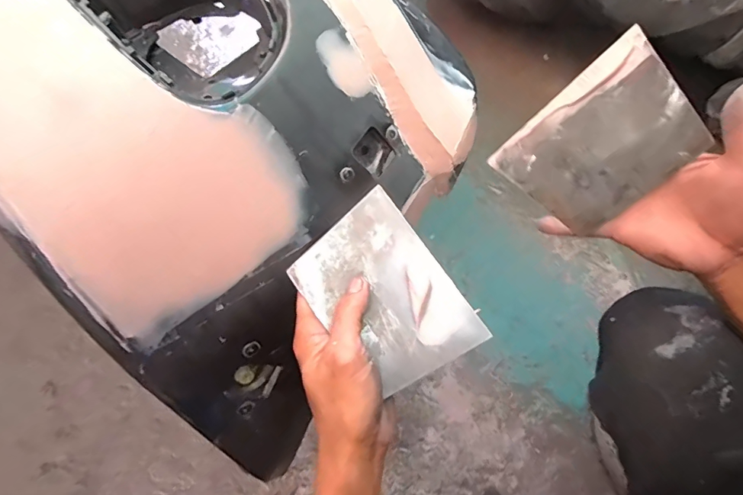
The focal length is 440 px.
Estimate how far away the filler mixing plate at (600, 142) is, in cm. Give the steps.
Edge pixels: (499, 174), (661, 58)
Physical size: about 15.5 cm
Size in the image = sqrt((661 - 499)^2 + (174 - 58)^2) = 199 px
Distance = focal length * physical size / size in the image = 440 * 15.5 / 199 = 34.3 cm
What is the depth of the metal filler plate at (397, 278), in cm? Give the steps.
Edge pixels: (331, 228), (440, 368)
Physical size: about 13.6 cm
Size in the image = sqrt((440 - 331)^2 + (368 - 228)^2) = 177 px
Distance = focal length * physical size / size in the image = 440 * 13.6 / 177 = 33.8 cm
